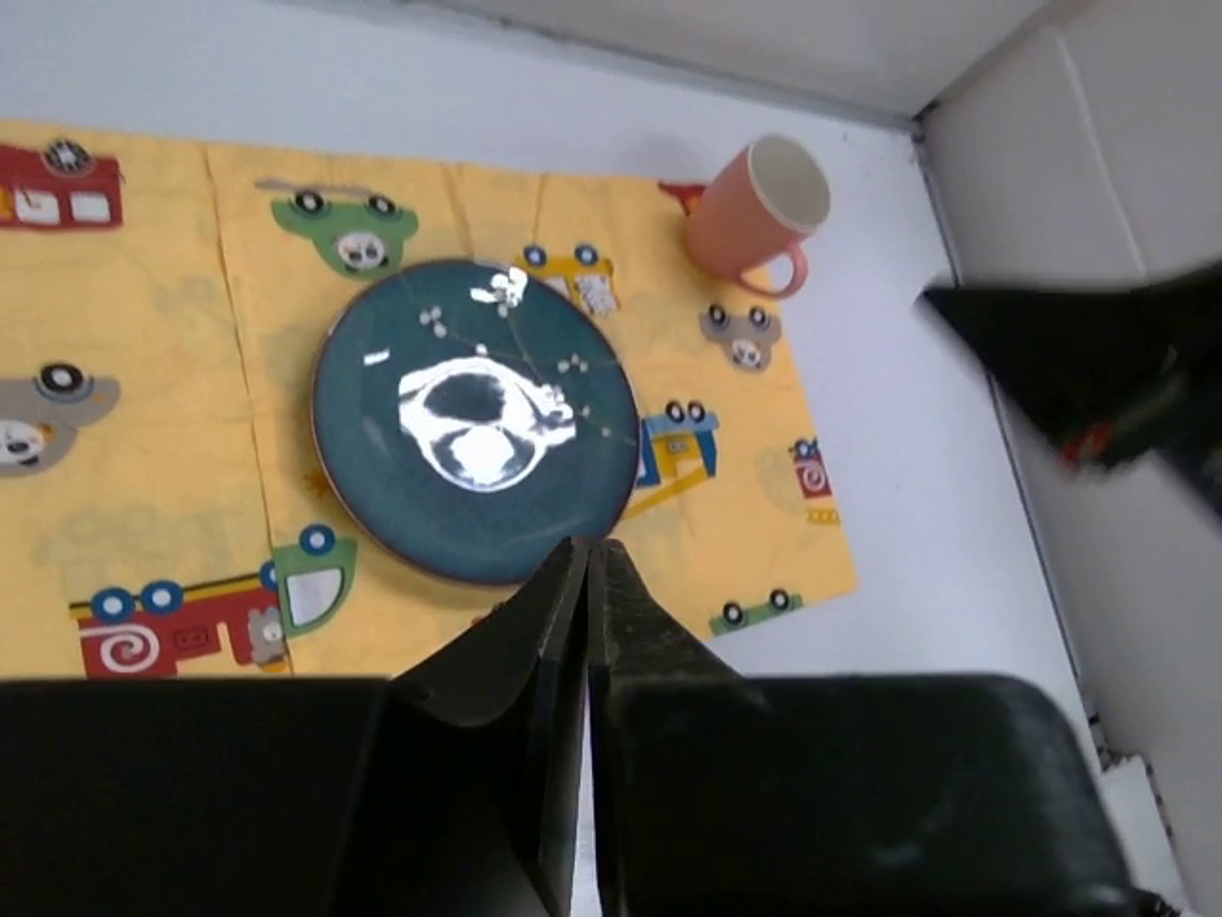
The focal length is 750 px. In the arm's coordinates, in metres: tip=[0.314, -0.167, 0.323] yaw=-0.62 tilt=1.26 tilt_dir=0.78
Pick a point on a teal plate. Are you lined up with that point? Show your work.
Teal plate: at (478, 425)
Where the gripper would land if lowered vertically: (335, 659)
Gap right in the image ≈ 0.067 m
Gap up in the image ≈ 0.146 m
Image right, in the arm's axes = (cos(yaw), sin(yaw)) = (cos(-0.62), sin(-0.62)) = (0.814, -0.581)
Image up, in the arm's axes = (-sin(yaw), cos(yaw)) = (0.581, 0.814)
Move = gap right × image right + gap up × image up = 0.067 × (0.814, -0.581) + 0.146 × (0.581, 0.814) = (0.139, 0.080) m
Target = tip + move = (0.314, -0.167) + (0.139, 0.080) = (0.453, -0.087) m
Distance to move = √(0.139² + 0.080²) = 0.160 m
Lined up (within 0.02 m)? 0.160 ≥ 0.02, so no
